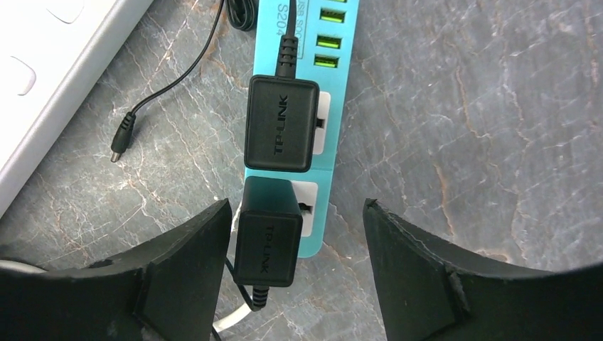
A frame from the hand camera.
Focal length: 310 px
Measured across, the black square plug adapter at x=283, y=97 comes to 2.5 cm.
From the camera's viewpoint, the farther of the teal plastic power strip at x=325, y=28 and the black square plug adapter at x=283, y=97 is the teal plastic power strip.
